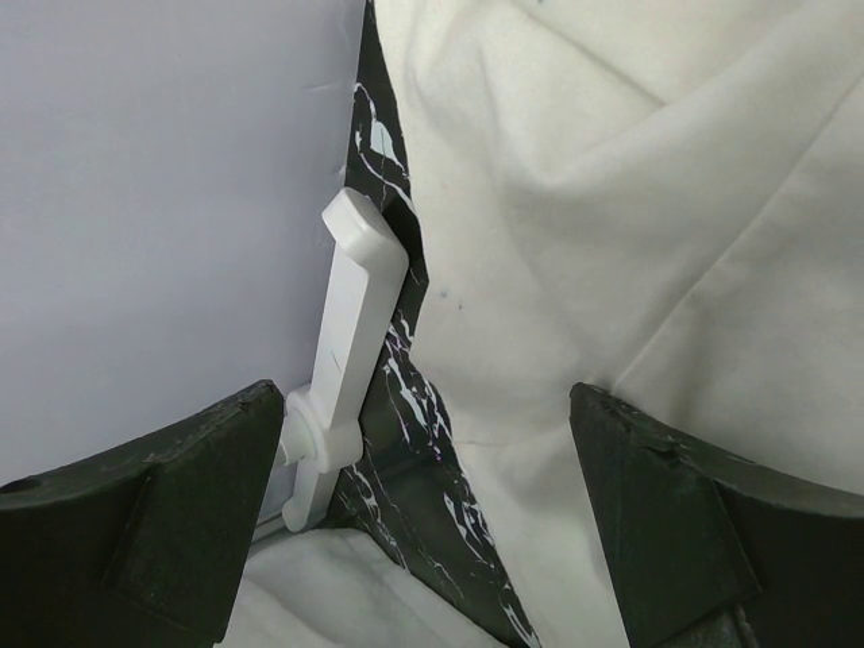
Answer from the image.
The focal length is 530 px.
The white bracket sits 18.3 centimeters from the gripper's fingertips.
